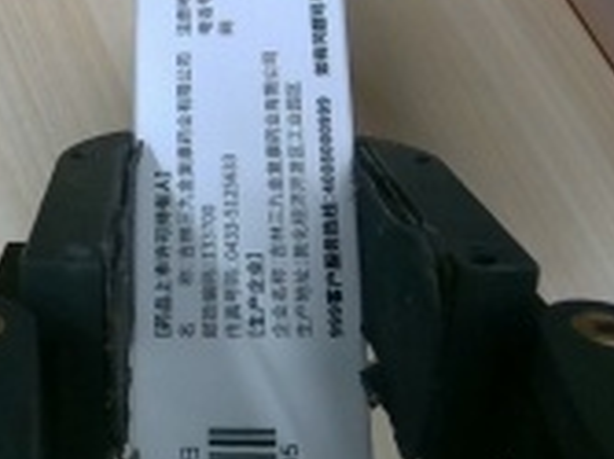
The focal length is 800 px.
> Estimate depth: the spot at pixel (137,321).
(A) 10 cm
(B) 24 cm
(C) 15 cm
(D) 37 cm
A
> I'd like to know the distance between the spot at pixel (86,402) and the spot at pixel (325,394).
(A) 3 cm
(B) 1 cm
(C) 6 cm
A
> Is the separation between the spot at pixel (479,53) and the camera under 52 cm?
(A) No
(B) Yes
B
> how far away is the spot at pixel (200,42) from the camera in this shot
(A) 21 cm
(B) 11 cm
B
